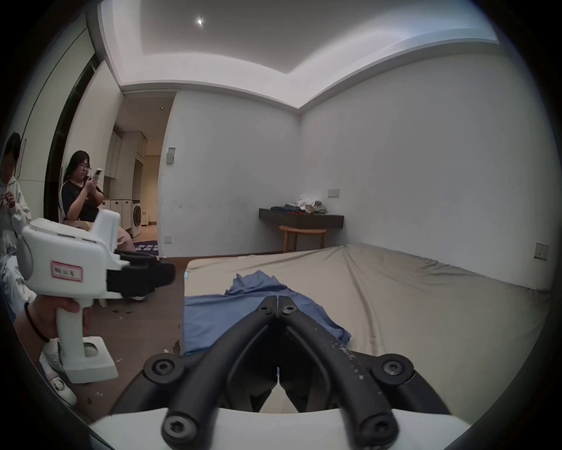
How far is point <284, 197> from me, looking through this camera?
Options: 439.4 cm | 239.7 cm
239.7 cm
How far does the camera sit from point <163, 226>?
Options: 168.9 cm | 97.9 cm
168.9 cm
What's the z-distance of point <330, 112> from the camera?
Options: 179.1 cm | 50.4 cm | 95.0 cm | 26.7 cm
179.1 cm
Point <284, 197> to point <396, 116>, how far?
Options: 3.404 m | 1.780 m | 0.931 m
1.780 m
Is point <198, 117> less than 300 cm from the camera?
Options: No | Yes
Yes
